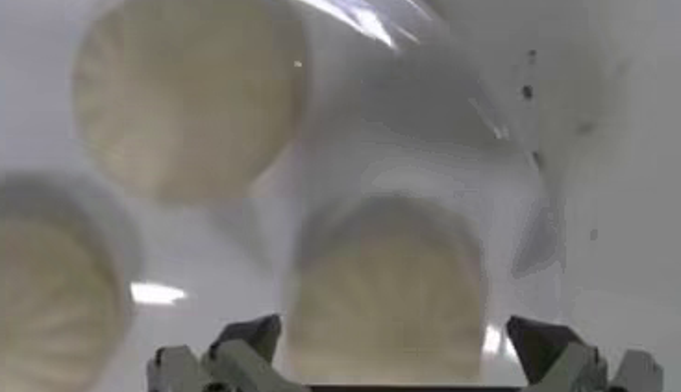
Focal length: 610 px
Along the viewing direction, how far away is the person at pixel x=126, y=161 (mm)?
I can't spot any person.

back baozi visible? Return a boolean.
true

